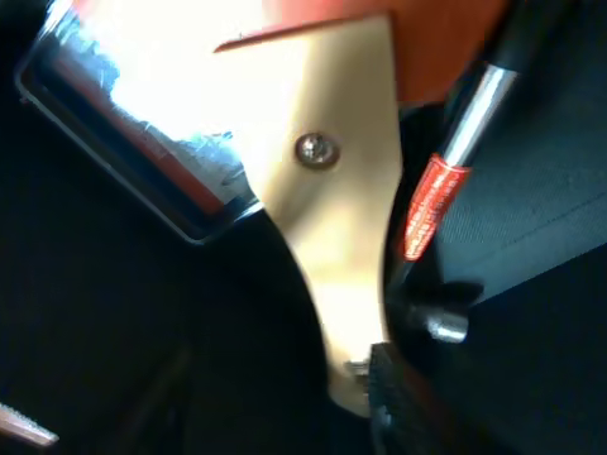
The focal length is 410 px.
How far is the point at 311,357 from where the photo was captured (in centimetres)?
15.0

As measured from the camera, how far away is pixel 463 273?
5.77 inches

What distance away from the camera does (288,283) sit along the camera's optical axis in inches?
5.77

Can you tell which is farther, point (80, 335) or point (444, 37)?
point (80, 335)

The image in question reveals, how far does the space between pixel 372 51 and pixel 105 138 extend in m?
0.083

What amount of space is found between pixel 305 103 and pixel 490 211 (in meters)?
0.082

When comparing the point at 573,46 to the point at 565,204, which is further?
the point at 565,204

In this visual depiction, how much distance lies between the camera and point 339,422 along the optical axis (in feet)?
0.466

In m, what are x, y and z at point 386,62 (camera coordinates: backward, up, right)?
(-0.071, 0.028, 0.014)

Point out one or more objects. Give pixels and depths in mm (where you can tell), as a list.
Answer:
- red label [441, 190]: 100 mm
- clear-wrapped pack [130, 114]
- pale wooden handle [339, 190]: 87 mm

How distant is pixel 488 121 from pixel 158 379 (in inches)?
3.27

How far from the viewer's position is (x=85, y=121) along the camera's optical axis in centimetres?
11.3

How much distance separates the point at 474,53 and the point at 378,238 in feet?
0.137

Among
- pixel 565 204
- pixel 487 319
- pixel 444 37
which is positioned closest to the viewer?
pixel 444 37

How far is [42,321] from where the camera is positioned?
0.093 metres

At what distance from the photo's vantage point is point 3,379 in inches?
3.24

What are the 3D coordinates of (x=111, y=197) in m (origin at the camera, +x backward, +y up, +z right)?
(-0.124, 0.009, -0.060)

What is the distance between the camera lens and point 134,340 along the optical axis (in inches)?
4.22
